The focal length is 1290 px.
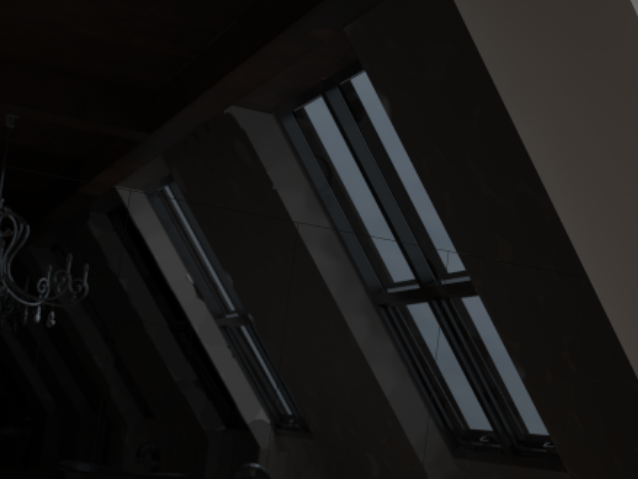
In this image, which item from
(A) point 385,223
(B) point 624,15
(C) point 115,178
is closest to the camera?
(B) point 624,15

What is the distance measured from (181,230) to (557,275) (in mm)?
1642

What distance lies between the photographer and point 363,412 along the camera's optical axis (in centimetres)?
516

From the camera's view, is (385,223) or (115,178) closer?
(115,178)

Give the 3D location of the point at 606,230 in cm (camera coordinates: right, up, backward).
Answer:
(119, 4, -527)

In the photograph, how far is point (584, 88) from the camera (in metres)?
4.95

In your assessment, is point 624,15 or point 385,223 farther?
point 385,223

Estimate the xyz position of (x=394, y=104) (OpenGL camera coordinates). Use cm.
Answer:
(31, 55, -533)

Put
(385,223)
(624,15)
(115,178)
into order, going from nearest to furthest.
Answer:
(624,15) < (115,178) < (385,223)

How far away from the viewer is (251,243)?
5071 mm

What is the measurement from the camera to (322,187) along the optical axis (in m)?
5.19

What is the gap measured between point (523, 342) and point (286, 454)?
3.77ft

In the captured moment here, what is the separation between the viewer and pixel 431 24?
5.43 metres

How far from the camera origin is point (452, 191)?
5.39 m

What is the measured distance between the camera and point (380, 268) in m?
5.24

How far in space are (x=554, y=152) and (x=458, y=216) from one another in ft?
1.57

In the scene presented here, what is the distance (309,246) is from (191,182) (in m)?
0.52

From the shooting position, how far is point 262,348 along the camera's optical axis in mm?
5043

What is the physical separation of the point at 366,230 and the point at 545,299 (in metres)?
0.87

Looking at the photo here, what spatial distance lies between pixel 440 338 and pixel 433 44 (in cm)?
122

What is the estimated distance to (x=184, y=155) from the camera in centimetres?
502

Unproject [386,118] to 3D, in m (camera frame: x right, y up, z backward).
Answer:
(0.28, 0.49, -5.32)
